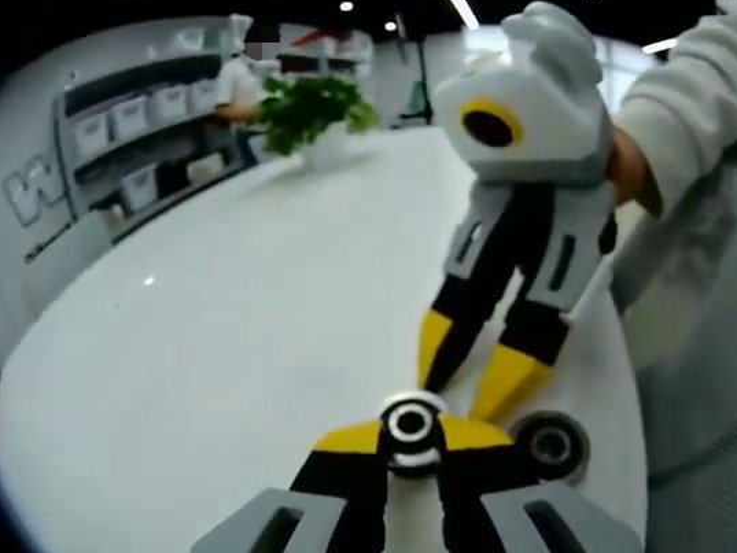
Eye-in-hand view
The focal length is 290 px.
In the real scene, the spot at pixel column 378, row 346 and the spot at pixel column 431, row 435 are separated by 0.09 metres, point to point.
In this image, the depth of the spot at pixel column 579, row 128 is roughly 0.08 metres.
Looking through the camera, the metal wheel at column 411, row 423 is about 0.12 metres away.
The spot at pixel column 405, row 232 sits 0.34 metres from the camera.
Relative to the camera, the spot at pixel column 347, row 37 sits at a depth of 3.15 metres.
